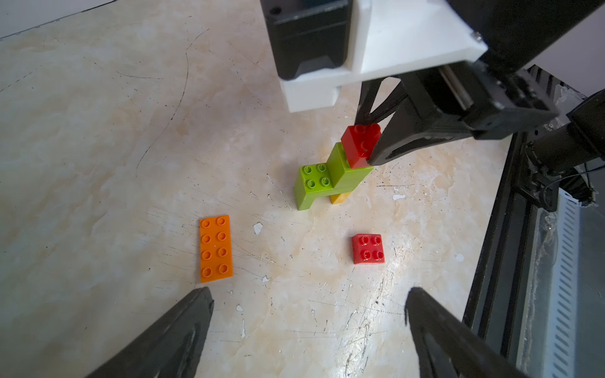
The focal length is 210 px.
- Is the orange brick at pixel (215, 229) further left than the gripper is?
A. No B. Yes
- B
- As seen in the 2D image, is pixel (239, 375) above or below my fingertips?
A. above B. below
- B
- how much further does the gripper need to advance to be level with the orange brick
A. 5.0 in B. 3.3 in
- A
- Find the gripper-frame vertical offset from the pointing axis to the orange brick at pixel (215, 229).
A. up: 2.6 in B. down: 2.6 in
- B
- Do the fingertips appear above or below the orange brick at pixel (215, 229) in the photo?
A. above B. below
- B
